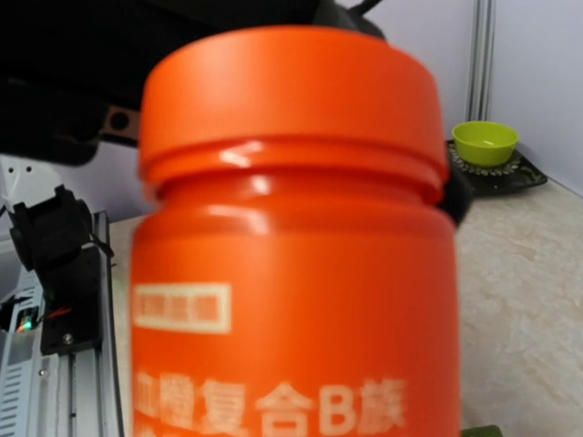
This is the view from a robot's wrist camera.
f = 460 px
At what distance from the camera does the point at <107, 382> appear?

43.4 cm

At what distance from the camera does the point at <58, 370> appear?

44.7 cm

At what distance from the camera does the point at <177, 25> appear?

11.2 cm

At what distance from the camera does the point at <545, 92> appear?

73.1 cm

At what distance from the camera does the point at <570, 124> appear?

69.5 cm

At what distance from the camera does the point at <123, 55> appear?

11.2 cm

